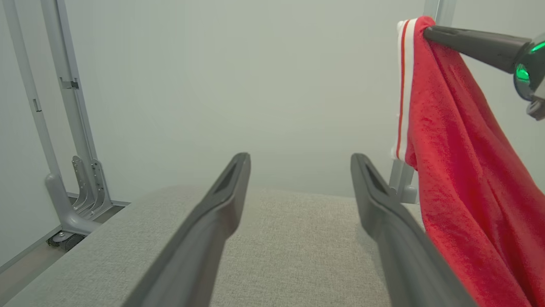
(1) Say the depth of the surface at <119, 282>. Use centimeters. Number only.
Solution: 29.6
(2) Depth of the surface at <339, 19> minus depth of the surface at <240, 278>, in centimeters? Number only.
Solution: 30.4
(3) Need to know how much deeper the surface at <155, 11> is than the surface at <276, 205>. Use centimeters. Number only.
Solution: 23.6
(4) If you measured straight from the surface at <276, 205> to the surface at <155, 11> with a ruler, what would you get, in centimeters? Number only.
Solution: 60.2
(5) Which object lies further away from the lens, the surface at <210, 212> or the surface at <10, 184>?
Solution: surface at <10, 184>
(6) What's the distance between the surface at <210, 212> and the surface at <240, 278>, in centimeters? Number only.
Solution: 24.7
